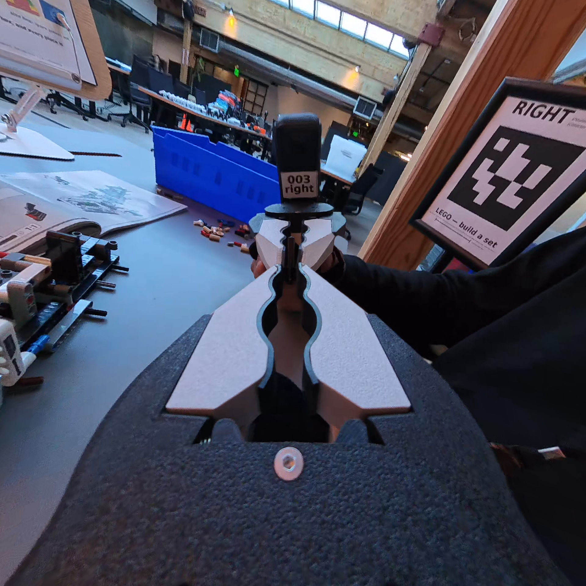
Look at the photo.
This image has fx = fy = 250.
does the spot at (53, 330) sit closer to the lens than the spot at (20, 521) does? No
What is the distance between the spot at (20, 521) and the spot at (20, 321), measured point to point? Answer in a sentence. The 3D distance between the spot at (20, 521) and the spot at (20, 321) comes to 0.106 metres.
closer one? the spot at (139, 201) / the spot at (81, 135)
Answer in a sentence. Measured from the camera, the closer of the spot at (139, 201) and the spot at (81, 135) is the spot at (139, 201).
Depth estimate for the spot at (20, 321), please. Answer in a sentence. From the viewpoint of this photo, the spot at (20, 321) is 0.152 metres away.
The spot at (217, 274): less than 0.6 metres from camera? Yes
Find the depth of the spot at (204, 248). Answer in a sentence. From the look of it, the spot at (204, 248) is 0.369 metres from the camera.
